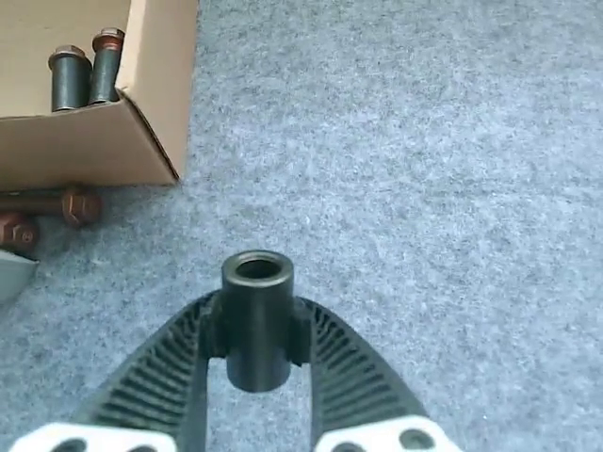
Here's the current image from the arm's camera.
1. Checking: how far is the black sleeve seen at 256,344 from my camera right now? Use mm.
111 mm
2. How far from the camera would you say the spot at 94,431 is? Use mm.
73 mm
3. What's the distance from my viewpoint to the spot at 66,75? Use mm.
195 mm
4. Is the spot at 467,70 more distant from the camera than 120 mm? Yes or no?
Yes
5. Guess how far the spot at 464,300 is from the lens. Use mm.
176 mm
